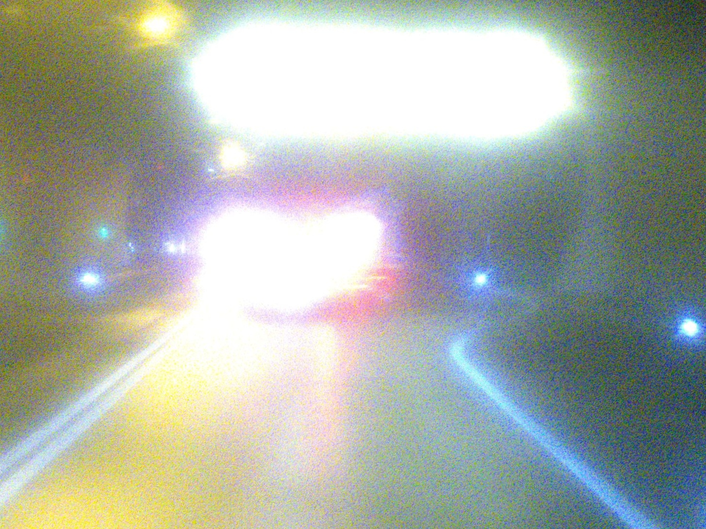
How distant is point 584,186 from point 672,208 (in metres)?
2.03

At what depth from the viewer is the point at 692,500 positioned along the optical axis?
8642mm

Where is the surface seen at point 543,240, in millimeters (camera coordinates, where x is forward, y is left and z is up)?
(38082, -4337, 542)

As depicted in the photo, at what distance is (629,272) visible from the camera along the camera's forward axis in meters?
37.7

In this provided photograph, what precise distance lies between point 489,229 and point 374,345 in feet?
12.2

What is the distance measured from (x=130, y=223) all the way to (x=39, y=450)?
2664 cm

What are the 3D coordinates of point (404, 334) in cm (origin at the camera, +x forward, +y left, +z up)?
(3806, -118, -160)

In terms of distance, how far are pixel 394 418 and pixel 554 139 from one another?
727 centimetres

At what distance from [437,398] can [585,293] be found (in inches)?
162

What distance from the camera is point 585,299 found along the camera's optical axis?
38.0 m

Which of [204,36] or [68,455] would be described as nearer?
[68,455]

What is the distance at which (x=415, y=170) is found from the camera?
125 ft

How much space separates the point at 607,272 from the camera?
37.8 metres

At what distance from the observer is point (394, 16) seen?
3772cm

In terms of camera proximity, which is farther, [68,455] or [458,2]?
[458,2]

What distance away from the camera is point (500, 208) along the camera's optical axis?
38.1 m

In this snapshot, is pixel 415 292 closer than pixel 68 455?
No

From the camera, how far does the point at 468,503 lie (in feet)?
124

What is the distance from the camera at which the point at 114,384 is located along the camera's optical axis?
54.7 feet

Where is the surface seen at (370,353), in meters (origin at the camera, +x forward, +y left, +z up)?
(38.06, -0.40, -2.03)

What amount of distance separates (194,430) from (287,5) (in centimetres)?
978
